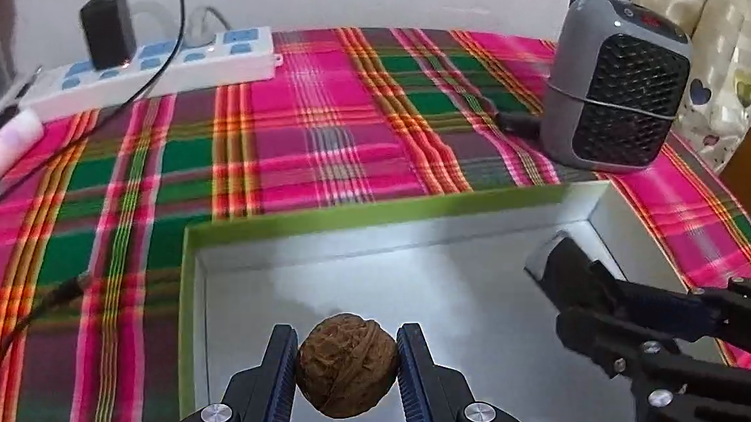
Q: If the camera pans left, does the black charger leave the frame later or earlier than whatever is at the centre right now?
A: later
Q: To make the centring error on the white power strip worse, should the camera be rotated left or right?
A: right
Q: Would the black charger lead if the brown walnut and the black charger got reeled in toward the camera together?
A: no
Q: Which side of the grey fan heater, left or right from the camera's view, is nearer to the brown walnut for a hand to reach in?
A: left
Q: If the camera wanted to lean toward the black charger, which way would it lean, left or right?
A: left
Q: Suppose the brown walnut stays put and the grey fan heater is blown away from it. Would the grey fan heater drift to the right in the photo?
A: yes
